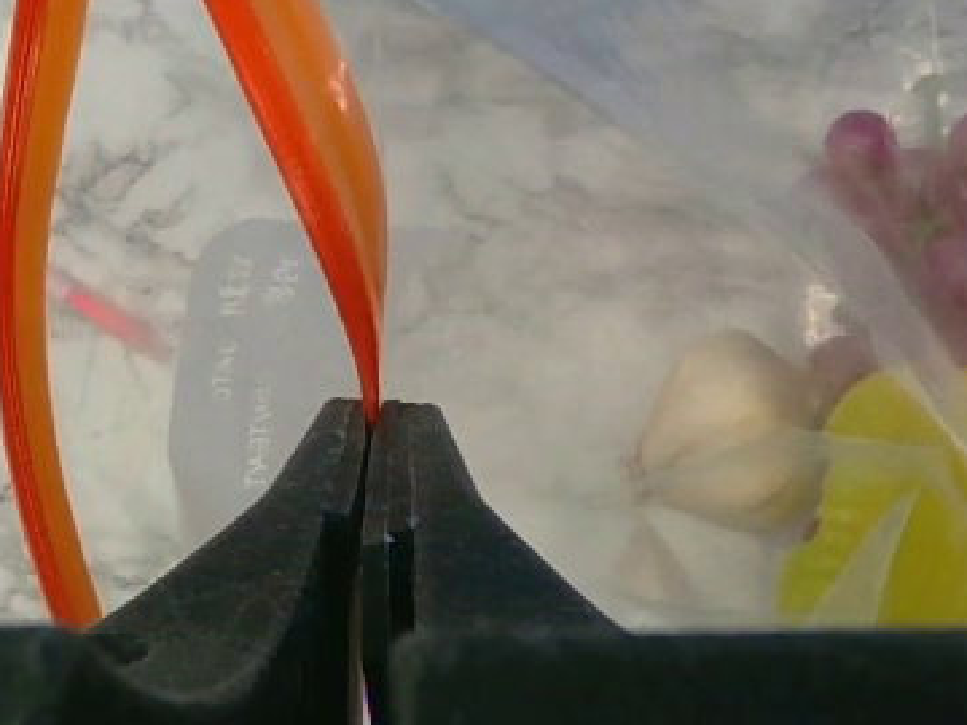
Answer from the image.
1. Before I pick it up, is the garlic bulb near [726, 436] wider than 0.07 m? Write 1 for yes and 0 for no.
0
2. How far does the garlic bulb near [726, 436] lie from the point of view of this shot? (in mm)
about 334 mm
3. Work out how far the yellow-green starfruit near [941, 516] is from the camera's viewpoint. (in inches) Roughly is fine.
about 11 in
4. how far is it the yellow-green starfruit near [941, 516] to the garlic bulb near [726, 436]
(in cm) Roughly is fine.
about 7 cm
